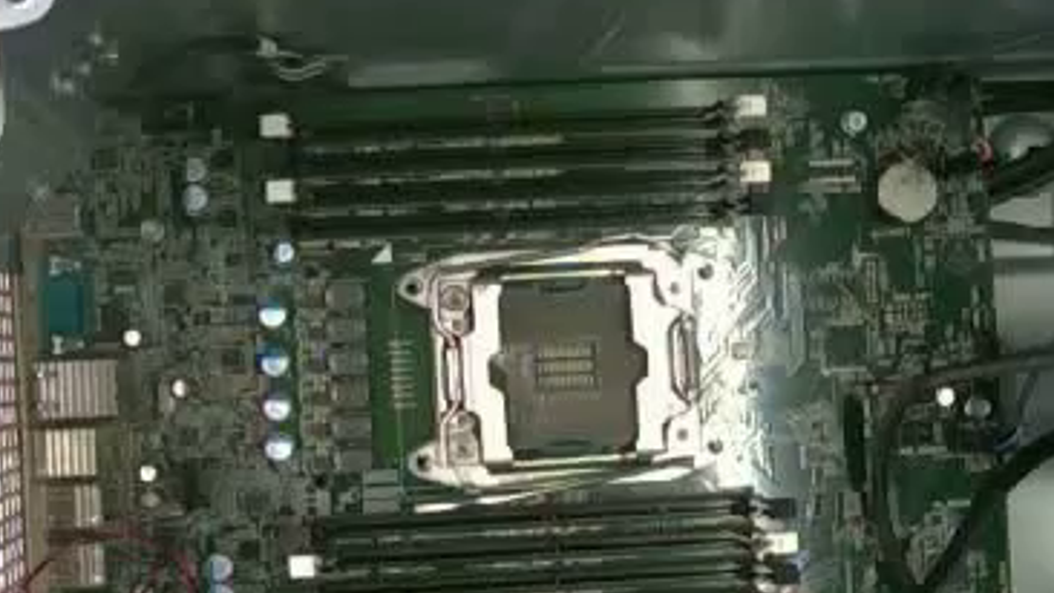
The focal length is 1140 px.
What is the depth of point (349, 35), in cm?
29.0
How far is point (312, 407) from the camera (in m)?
0.360
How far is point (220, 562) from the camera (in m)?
0.348
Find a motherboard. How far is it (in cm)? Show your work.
Pixel: (450, 401)
Edges: (35, 484), (861, 503)
Span in the image = sqrt((861 - 35)^2 + (503 - 484)^2) = 826 px
True span: about 25.8 cm
Depth = focal length * true span / span in the image = 1140 * 25.8 / 826 = 35.6 cm
